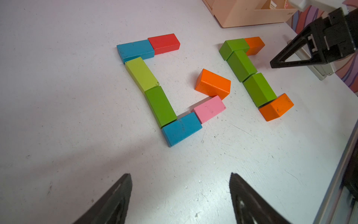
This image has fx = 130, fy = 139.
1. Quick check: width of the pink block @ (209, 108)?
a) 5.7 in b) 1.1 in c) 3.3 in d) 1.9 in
b) 1.1 in
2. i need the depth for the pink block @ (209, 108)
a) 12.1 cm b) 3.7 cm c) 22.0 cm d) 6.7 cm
c) 22.0 cm
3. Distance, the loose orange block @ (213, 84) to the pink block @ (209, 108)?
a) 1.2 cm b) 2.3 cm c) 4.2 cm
c) 4.2 cm
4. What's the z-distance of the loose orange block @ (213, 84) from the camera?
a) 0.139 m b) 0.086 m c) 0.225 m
c) 0.225 m
